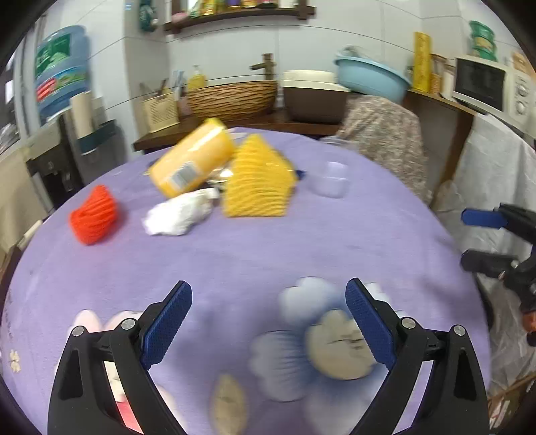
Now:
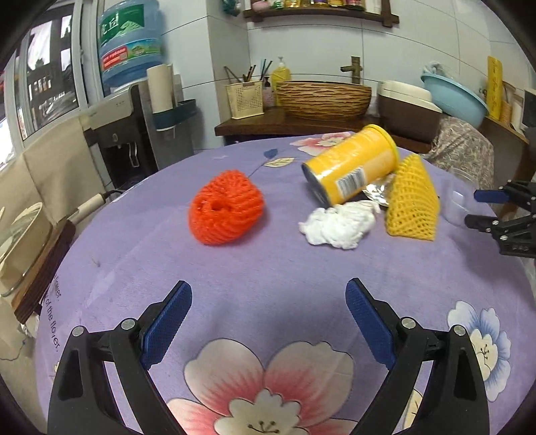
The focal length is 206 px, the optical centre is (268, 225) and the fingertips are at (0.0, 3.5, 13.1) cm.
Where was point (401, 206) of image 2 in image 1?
[235, 187]
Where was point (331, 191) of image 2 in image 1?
[166, 187]
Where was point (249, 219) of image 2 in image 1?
[101, 220]
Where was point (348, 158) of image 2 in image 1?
[182, 155]
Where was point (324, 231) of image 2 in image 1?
[156, 222]
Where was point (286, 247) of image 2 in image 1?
[134, 240]
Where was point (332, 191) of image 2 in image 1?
[166, 187]
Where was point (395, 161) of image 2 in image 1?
[229, 146]
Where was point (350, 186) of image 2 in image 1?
[185, 178]
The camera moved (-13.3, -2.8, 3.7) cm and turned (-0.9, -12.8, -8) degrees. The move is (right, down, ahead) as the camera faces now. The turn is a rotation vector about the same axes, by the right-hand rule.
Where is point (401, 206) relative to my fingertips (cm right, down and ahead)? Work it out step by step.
Same point in image 1: (235, 187)
Lens distortion: too large to triangulate
Estimated depth ≈ 19.8 cm
Right of the camera ≈ 15.0 cm
Down from the camera ≈ -2.1 cm
From the fingertips = (right, down, depth) − fingertips = (15.0, -2.1, 19.8) − (0.0, 3.5, 13.1) = (15.0, -5.6, 6.7) cm
Would closing now pinch that exact spot? no
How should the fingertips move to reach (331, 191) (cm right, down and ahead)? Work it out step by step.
Same point in image 1: (166, 187)
Lens distortion: too large to triangulate
Estimated depth ≈ 21.2 cm
Right of the camera ≈ 6.8 cm
Down from the camera ≈ -3.6 cm
From the fingertips = (right, down, depth) − fingertips = (6.8, -3.6, 21.2) − (0.0, 3.5, 13.1) = (6.8, -7.1, 8.1) cm
Would closing now pinch that exact spot? no
